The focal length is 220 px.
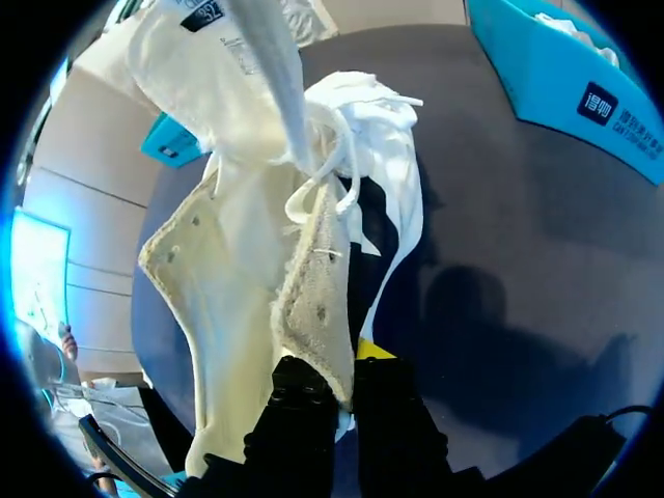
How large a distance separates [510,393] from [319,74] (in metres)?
0.521

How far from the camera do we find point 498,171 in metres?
0.166

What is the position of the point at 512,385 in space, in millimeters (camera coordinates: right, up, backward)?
(149, -117, -127)

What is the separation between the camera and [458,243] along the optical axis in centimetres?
17.3

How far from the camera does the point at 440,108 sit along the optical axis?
0.199 m

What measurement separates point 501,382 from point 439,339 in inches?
3.08

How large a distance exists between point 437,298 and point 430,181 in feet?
0.360

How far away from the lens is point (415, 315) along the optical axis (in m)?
0.176

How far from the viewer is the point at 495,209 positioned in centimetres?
16.3

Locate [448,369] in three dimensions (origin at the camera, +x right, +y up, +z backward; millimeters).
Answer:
(88, -99, -155)

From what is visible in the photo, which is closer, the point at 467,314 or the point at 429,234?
the point at 467,314

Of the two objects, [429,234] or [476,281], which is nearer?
[476,281]

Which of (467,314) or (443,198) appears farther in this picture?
(443,198)

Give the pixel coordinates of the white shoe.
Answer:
[259, 281]

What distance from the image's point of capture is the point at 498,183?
0.165 m

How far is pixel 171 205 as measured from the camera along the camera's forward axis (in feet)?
1.335

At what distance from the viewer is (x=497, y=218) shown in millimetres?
162

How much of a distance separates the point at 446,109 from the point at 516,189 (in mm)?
124
